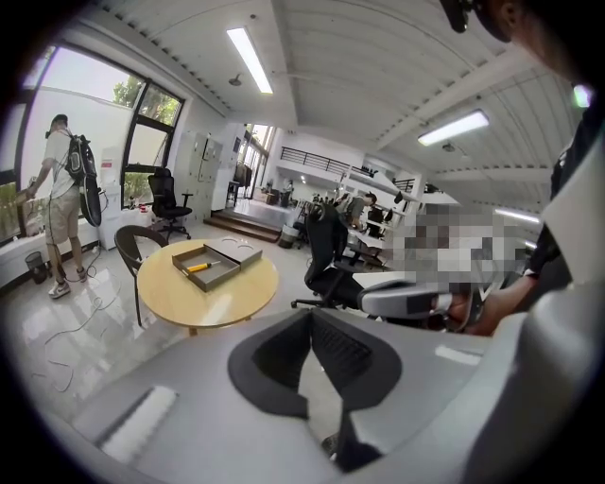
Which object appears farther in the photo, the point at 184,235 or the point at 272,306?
the point at 184,235

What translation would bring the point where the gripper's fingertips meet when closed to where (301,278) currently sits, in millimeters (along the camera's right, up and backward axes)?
(-59, -494, -1909)

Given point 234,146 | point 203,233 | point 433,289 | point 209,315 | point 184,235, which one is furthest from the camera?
point 234,146

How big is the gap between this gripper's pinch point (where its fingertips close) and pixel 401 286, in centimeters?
13.8

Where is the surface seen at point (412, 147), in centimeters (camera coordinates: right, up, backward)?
(227.3, 195.8, -226.0)

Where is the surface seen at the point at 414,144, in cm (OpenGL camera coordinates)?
(219.5, 193.3, -210.1)

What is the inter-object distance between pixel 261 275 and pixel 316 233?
2.208 ft

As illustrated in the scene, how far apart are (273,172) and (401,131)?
4230 mm

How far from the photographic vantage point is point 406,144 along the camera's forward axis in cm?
222.2

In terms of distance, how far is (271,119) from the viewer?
267.9cm

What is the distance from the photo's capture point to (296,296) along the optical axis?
5.267 feet

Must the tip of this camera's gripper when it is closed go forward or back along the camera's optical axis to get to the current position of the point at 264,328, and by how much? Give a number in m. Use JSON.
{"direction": "back", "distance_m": 0.037}

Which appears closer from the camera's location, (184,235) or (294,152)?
(184,235)

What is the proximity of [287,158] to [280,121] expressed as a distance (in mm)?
1915

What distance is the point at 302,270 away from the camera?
2.25 metres

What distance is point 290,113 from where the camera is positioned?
7.700ft

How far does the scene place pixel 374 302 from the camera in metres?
0.14

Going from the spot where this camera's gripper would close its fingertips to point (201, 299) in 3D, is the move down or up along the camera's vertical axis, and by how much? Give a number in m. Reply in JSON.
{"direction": "down", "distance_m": 0.135}

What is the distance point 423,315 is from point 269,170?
18.542 feet

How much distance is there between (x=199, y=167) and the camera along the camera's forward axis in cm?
227.2

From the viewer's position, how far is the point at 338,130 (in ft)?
9.22

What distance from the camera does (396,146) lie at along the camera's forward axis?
98.51 inches

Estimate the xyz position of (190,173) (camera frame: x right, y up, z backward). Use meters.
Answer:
(-2.126, 1.254, -2.094)

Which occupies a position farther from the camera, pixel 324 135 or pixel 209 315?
pixel 324 135

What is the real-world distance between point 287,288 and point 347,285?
2.580 feet

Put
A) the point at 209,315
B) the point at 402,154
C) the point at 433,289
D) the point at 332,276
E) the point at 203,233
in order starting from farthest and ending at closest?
the point at 402,154
the point at 203,233
the point at 332,276
the point at 209,315
the point at 433,289

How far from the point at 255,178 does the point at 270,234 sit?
309.8 cm
